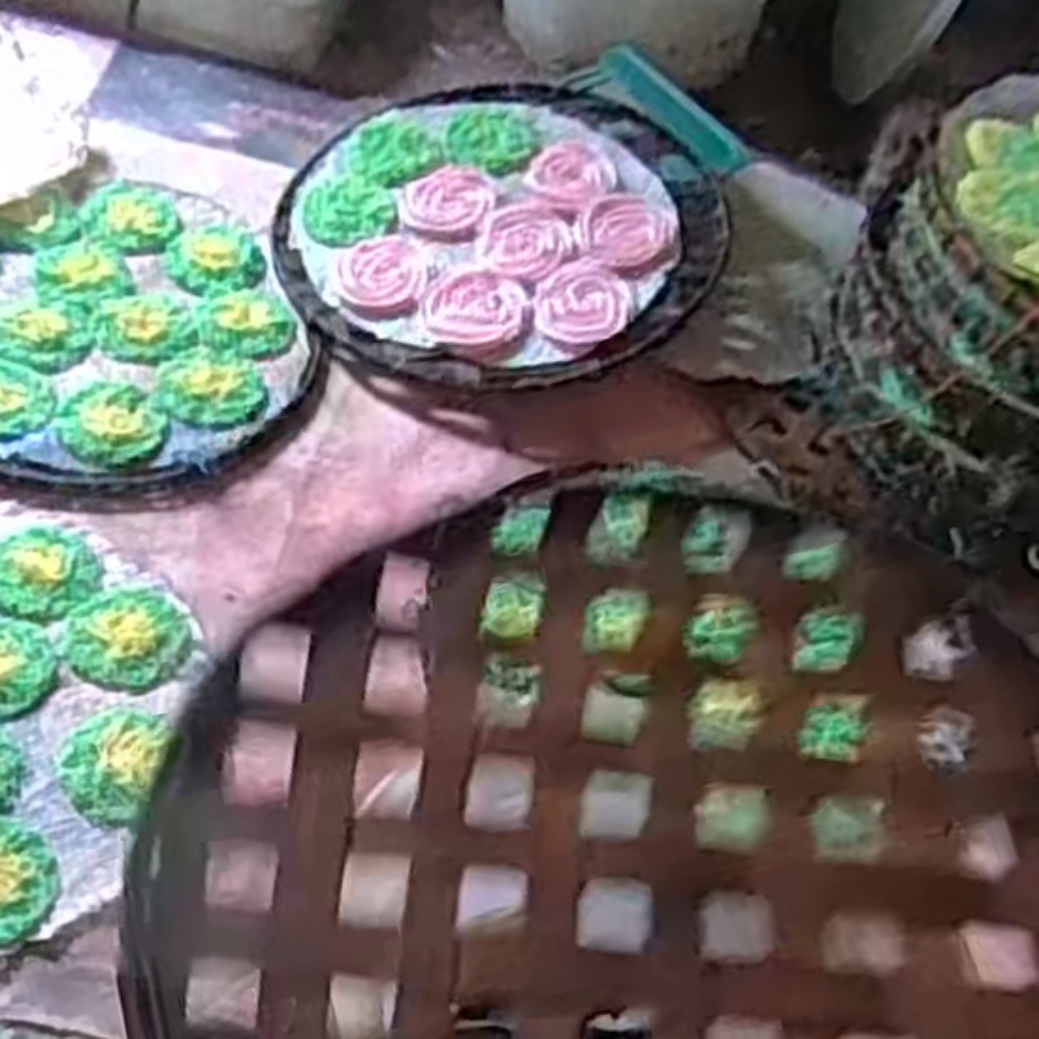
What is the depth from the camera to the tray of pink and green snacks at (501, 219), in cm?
107.9
